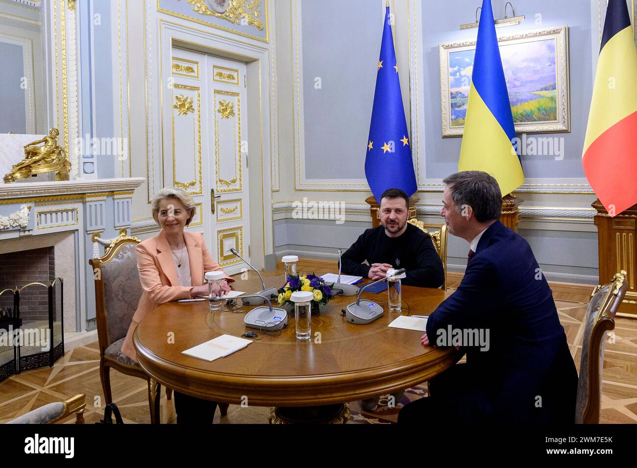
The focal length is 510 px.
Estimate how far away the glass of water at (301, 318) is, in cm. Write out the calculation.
Endpoints: (301, 291), (301, 340)
Physical span ≈ 16.1 cm
Span in pixels = 340 - 291 = 49 px
Distance = focal length · physical span / span in pixels = 510 · 16.1 / 49 = 167.6 cm
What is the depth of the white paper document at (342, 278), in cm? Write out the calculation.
Endpoints: (320, 276), (360, 281)
Physical span ≈ 19.8 cm
Span in pixels = √((360 - 320)² + (281 - 276)²) = 40 px
Distance = focal length · physical span / span in pixels = 510 · 19.8 / 40 = 252.4 cm
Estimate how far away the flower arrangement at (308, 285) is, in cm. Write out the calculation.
Endpoints: (277, 291), (332, 293)
Physical span ≈ 21.3 cm
Span in pixels = √((332 - 277)² + (293 - 291)²) = 55 px
Distance = focal length · physical span / span in pixels = 510 · 21.3 / 55 = 197.5 cm
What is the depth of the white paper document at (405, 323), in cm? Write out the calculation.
Endpoints: (389, 324), (425, 328)
Physical span ≈ 13.0 cm
Span in pixels = √((425 - 389)² + (328 - 324)²) = 36 px
Distance = focal length · physical span / span in pixels = 510 · 13.0 / 36 = 184.2 cm
